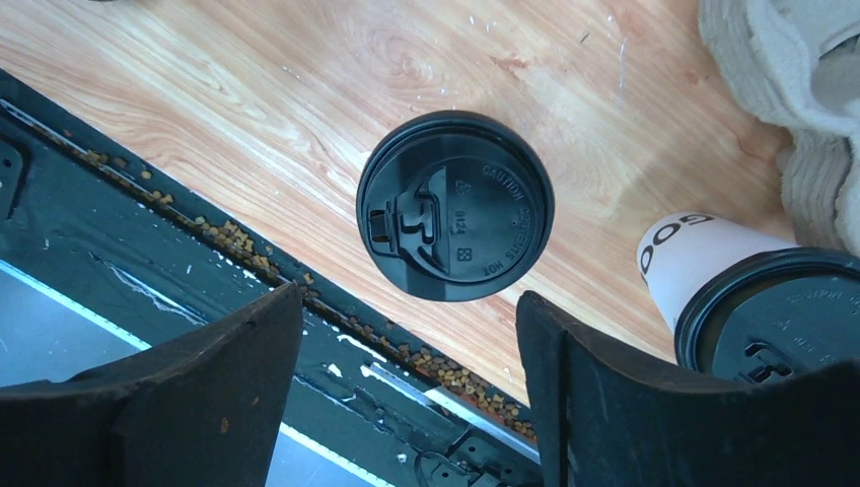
the depth at the white cup located at column 694, row 244, in inches? Reply in plain English.
About 9.7 inches from the camera.

will need to grip the black lid located at column 455, row 202, how wide is it
Measure in inches. Reply in plain English.
About 3.3 inches.

So how far away from us is the black lid located at column 455, row 202 in this picture, in inches? Reply in plain English.
Close to 7.3 inches.

